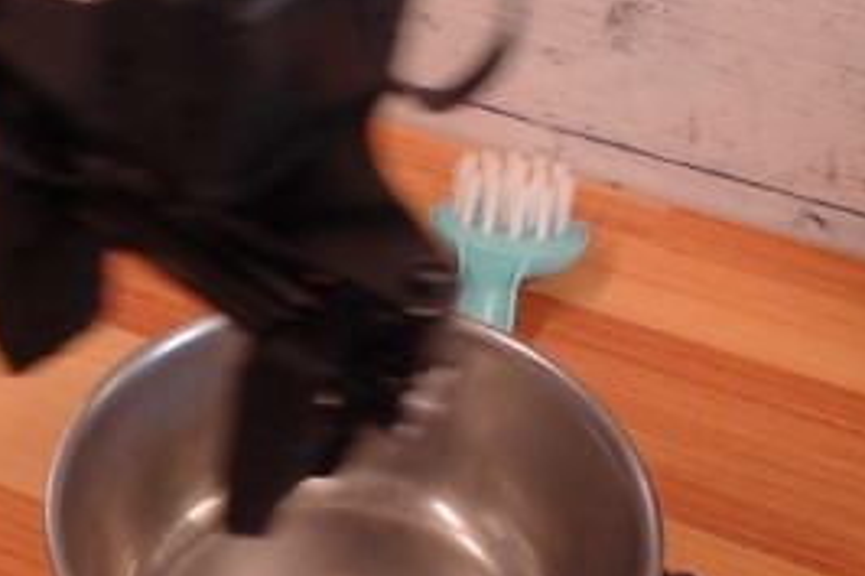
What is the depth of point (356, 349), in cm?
31.2
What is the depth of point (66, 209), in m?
0.350
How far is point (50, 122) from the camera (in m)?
0.338
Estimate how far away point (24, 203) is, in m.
0.338
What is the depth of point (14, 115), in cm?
33.5
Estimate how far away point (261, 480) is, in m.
0.331
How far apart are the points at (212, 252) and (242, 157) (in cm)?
2.5
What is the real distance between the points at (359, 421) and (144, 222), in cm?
5.1
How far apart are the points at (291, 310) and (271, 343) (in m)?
0.009
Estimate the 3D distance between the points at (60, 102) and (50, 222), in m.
0.033
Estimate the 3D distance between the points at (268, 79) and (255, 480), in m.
0.071
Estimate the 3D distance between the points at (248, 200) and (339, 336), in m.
0.025
